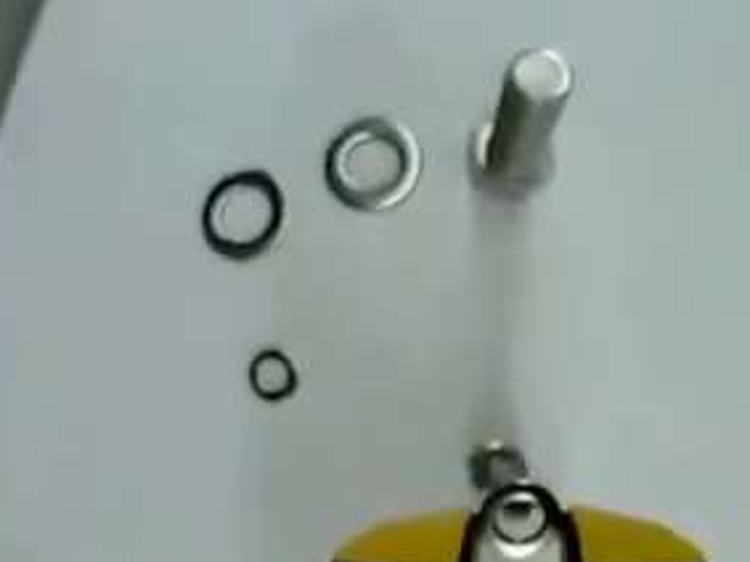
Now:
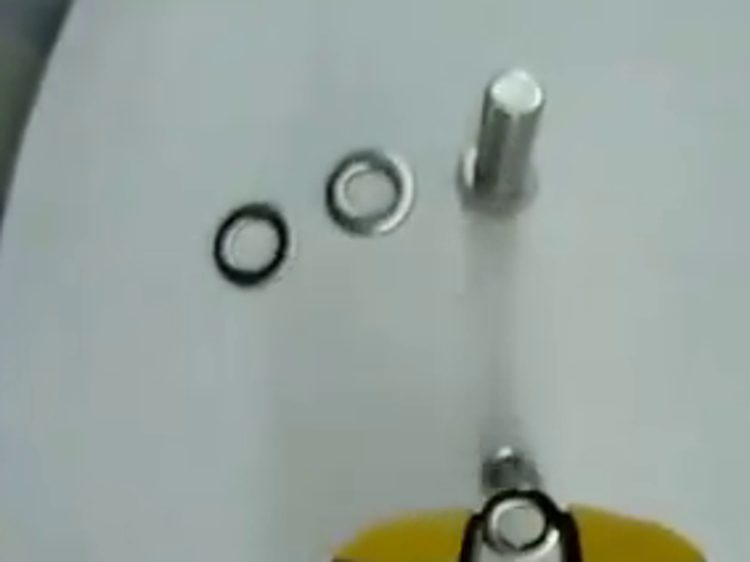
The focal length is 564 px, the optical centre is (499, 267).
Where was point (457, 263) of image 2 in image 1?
[462, 247]
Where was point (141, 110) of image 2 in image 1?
[138, 61]
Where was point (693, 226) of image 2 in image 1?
[712, 225]
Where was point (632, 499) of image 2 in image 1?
[624, 506]
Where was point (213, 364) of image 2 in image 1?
[199, 338]
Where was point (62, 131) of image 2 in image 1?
[55, 80]
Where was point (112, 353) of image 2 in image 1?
[96, 320]
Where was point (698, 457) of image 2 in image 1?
[695, 467]
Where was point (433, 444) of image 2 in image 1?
[424, 436]
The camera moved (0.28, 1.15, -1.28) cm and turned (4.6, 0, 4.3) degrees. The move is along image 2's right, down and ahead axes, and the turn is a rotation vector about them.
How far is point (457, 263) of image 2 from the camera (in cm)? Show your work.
In image 1: (462, 247)
Lens distortion: small
Corrected for the turn = (462, 247) rotated by (-4.6, 0, -4.3) degrees = (462, 295)
Shift in y = 295 - 263 = 32 px
Pixels from centre = 295 - 267 = 28 px
Depth = (focal length * move down - pixels from centre * move ahead) / shift = (564 * 1.15 - 28 * (-1.28)) / 32 = (648.6 - (-35.84)) / 32 = 684.44 / 32 = 21.4 cm
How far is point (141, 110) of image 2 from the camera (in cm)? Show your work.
In image 1: (138, 61)
Lens distortion: too large to triangulate
Depth: about 22.1 cm
